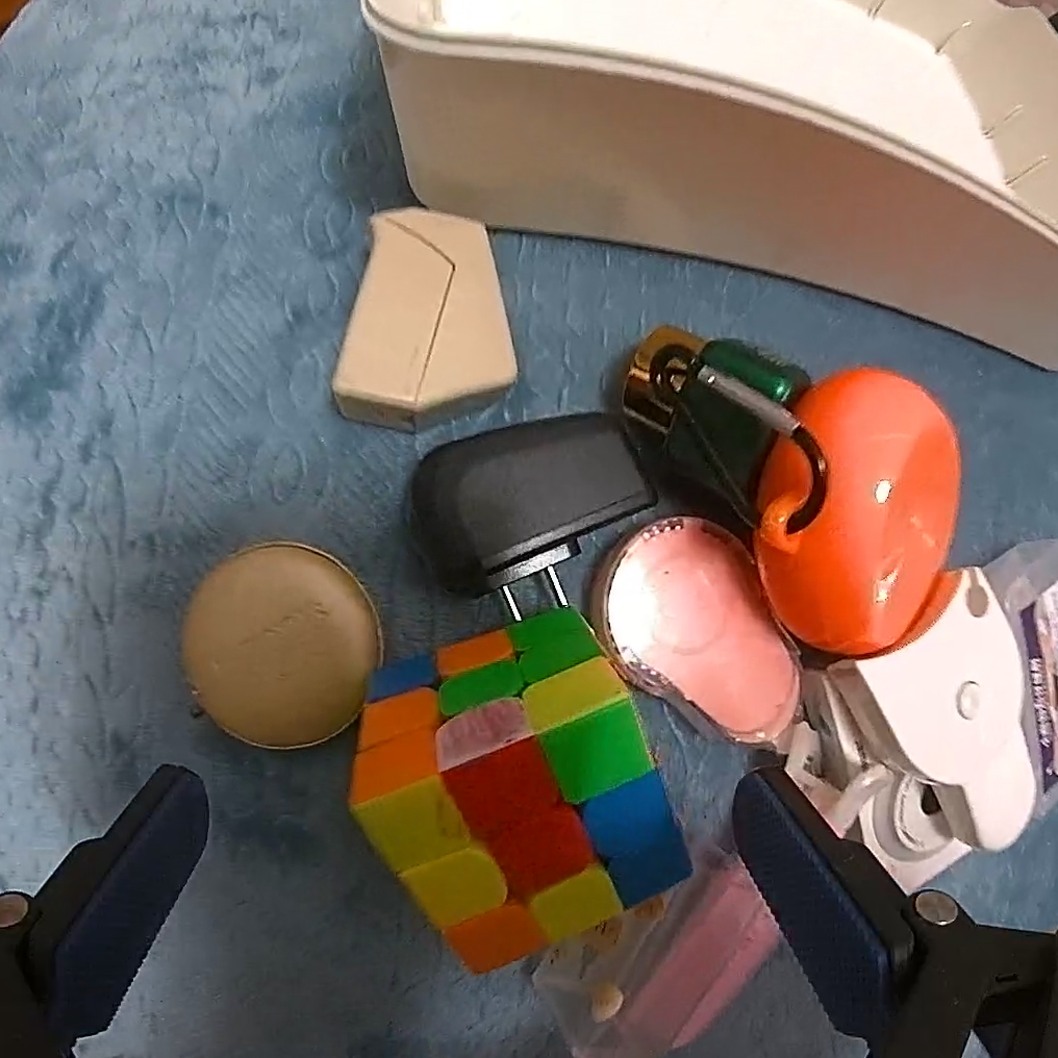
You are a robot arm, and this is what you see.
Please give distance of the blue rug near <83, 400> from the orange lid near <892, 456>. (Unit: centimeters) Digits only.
20.7
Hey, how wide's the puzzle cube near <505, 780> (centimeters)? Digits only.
4.6
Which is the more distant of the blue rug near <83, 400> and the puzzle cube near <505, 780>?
blue rug
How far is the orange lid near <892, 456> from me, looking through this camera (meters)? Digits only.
0.108
